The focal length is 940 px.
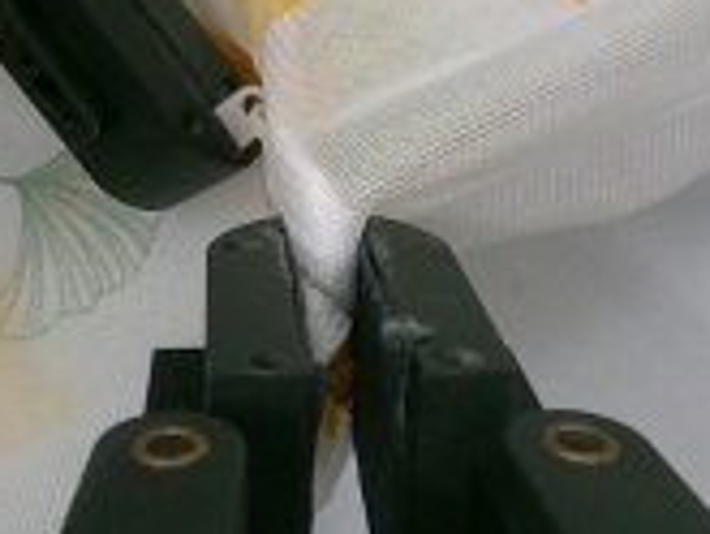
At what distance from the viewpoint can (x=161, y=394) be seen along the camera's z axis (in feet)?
0.281

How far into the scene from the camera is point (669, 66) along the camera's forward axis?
12.7 cm

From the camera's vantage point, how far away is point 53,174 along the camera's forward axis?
0.628 ft

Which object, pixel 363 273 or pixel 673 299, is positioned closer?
pixel 363 273

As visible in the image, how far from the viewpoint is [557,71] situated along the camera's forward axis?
11.6 cm

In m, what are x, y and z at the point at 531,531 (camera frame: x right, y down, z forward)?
(0.012, 0.018, 0.066)

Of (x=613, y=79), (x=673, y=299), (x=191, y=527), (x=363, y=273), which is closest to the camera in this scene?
(x=191, y=527)

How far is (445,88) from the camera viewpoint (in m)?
0.113

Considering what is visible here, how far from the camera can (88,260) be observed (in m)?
0.181

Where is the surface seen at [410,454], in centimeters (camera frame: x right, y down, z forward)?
(0.4, 1.5, 7.7)

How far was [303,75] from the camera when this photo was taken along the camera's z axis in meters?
0.122

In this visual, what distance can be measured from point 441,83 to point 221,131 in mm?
40

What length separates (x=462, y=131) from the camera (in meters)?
0.111

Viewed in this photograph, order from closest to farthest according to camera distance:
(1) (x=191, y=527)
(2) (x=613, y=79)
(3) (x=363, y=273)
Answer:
(1) (x=191, y=527)
(3) (x=363, y=273)
(2) (x=613, y=79)

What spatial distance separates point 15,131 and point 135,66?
78 mm

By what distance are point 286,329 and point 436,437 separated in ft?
0.053

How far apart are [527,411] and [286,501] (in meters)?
0.021

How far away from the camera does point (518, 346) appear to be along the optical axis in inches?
6.48

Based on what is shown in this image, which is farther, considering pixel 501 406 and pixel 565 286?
pixel 565 286

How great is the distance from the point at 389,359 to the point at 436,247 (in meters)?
0.019

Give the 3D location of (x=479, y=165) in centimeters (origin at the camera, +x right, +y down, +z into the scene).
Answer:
(1.5, -1.2, 11.5)

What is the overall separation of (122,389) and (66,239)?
0.117 ft
